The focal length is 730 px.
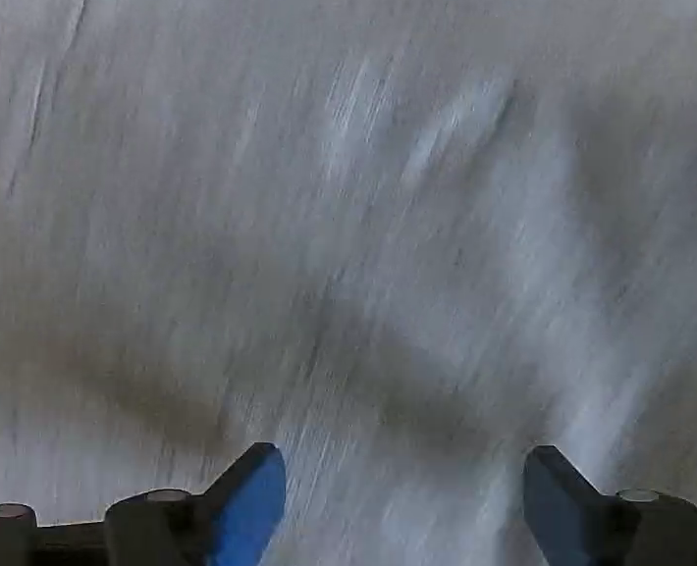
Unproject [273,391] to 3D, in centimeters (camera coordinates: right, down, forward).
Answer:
(-1.8, 2.5, 16.8)

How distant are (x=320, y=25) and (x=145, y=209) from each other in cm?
6.7

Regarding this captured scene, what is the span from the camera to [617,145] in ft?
0.523

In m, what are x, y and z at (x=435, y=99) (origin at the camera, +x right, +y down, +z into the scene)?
(0.020, -0.044, 0.169)

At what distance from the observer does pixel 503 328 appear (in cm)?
16.2

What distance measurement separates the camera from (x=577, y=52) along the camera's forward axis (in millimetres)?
175

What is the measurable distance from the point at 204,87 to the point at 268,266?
5.2 cm

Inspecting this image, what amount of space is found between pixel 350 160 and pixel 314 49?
3.5 centimetres

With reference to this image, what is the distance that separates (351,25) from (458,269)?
0.074 metres

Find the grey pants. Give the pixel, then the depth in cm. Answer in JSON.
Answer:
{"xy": [411, 81], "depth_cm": 17.2}

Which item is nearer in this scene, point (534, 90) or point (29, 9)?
point (534, 90)

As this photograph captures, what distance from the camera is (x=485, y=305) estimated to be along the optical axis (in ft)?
0.536

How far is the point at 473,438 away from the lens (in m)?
0.161

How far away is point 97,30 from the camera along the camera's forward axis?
200 millimetres

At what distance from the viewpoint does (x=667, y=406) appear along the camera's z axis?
0.511 feet

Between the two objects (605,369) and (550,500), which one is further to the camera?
(605,369)

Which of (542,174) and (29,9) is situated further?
(29,9)

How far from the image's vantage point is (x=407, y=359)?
0.541 feet
